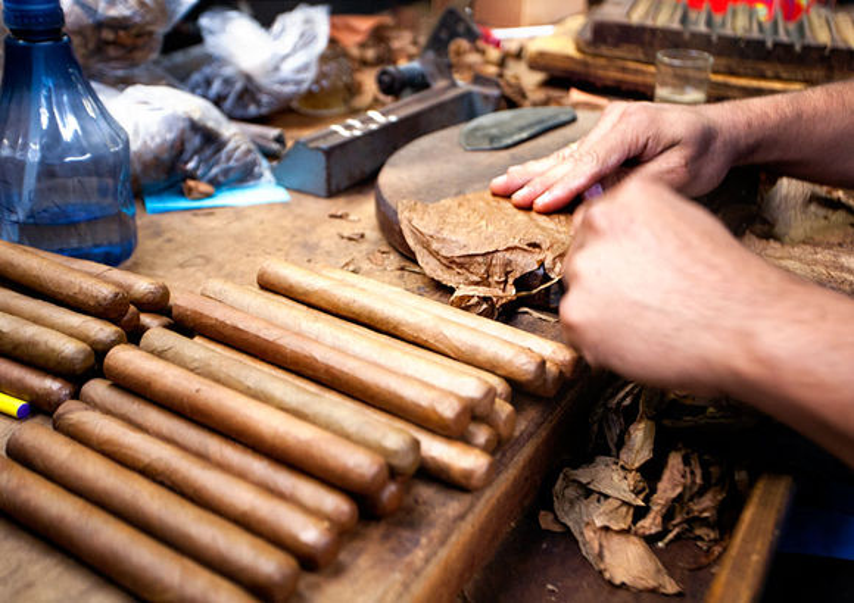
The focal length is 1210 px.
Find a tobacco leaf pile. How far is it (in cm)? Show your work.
Position in the image: (653, 483)
Opposite edges: (600, 571), (703, 400)
Size in pixels = √((703 - 600)² + (571 - 400)²) = 200 px
Physical size ≈ 10.4 cm
Distance = focal length × physical size / size in pixels = 1210 × 10.4 / 200 = 62.9 cm
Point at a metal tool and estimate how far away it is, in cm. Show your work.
Position in the image: (392, 121)
Opposite edges: (286, 186), (477, 36)
Size in pixels = √((477 - 286)² + (186 - 36)²) = 243 px
Physical size ≈ 18.1 cm
Distance = focal length × physical size / size in pixels = 1210 × 18.1 / 243 = 90.1 cm
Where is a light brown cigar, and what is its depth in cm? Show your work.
Position in the image: (432, 446)
Opposite edges: (196, 337), (491, 478)
Size in pixels = √((491 - 196)² + (478 - 337)²) = 327 px
Physical size ≈ 15.1 cm
Distance = focal length × physical size / size in pixels = 1210 × 15.1 / 327 = 55.9 cm
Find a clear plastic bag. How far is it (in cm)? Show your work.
Position in the image: (181, 138)
Opposite edges: (97, 91), (271, 181)
Size in pixels = √((271 - 97)² + (181 - 91)²) = 196 px
Physical size ≈ 13.6 cm
Distance = focal length × physical size / size in pixels = 1210 × 13.6 / 196 = 84.0 cm
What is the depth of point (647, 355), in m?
0.57
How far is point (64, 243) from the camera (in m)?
0.71
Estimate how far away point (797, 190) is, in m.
0.82
